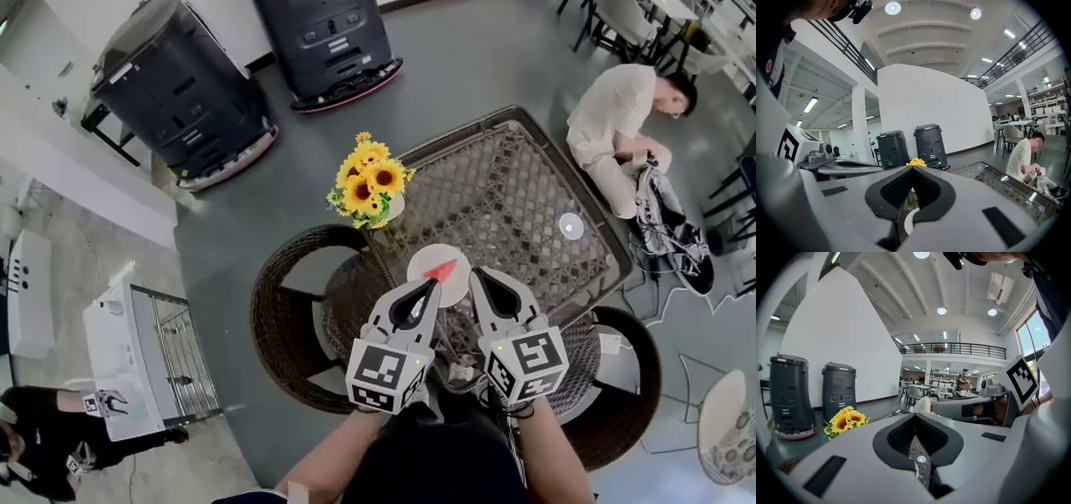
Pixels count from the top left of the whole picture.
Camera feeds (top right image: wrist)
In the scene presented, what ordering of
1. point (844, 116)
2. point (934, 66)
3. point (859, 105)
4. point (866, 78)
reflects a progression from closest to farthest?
point (859, 105) → point (866, 78) → point (844, 116) → point (934, 66)

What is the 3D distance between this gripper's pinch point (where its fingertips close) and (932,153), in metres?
1.38

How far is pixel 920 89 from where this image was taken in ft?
6.98

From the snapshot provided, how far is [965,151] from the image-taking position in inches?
79.31

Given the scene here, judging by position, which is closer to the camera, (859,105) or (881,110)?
(859,105)

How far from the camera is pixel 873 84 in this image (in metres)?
1.97

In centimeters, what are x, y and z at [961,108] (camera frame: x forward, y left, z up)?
(204.5, -149.6, 60.8)

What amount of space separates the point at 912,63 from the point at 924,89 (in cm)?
406.7

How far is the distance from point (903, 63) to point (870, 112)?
13.696 feet

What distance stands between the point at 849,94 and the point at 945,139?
3.32 m

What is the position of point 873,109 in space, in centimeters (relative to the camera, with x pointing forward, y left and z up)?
(326.1, 192.9, 88.8)

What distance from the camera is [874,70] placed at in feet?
7.54

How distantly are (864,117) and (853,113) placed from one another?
254mm

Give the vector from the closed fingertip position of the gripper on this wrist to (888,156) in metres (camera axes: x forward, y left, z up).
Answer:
(1.289, 0.493, -0.525)

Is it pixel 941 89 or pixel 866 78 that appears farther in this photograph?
pixel 941 89

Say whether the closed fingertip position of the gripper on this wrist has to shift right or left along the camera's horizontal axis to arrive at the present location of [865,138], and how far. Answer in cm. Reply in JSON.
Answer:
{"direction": "left", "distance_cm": 100.4}

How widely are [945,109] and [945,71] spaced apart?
5665 mm

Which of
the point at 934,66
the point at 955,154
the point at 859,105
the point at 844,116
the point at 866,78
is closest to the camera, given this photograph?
the point at 859,105

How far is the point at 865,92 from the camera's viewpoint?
168.4 cm

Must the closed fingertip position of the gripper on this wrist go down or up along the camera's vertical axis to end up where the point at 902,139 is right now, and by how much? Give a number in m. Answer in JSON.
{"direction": "down", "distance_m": 0.188}

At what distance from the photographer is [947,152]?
206.1 centimetres

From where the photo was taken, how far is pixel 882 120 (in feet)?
7.25

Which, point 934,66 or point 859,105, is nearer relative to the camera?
point 859,105

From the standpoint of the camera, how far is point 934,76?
2.12 metres

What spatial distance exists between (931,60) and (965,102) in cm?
475.7

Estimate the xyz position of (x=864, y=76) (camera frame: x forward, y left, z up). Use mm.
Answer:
(1504, 1282, 1348)

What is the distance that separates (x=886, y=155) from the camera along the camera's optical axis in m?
1.40
